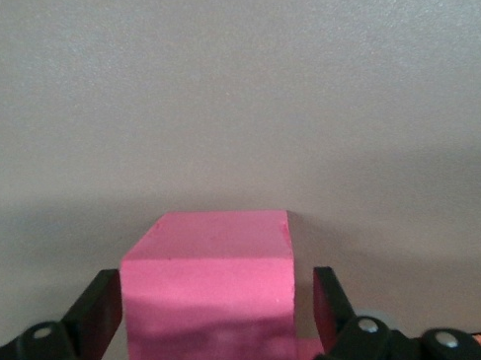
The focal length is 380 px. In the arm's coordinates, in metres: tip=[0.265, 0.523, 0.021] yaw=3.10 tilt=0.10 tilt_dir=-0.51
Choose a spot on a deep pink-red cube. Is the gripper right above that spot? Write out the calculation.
Deep pink-red cube: at (209, 281)
Where the gripper would land: (217, 277)
Error right in the image ~ 0.002 m
Error up in the image ~ 0.013 m
Image right, in the arm's axes = (cos(yaw), sin(yaw)) = (cos(3.10), sin(3.10)) = (-0.999, 0.042)
Image up, in the arm's axes = (-sin(yaw), cos(yaw)) = (-0.042, -0.999)
Move = error right * image right + error up * image up = 0.002 * (-0.999, 0.042) + 0.013 * (-0.042, -0.999) = (-0.003, -0.013) m
Goal = tip + move = (0.265, 0.523) + (-0.003, -0.013) = (0.262, 0.510) m
Distance to move = sqrt((-0.003)**2 + (-0.013)**2) = 0.013 m
Lined up (within 0.02 m)? 0.013 < 0.02, so yes
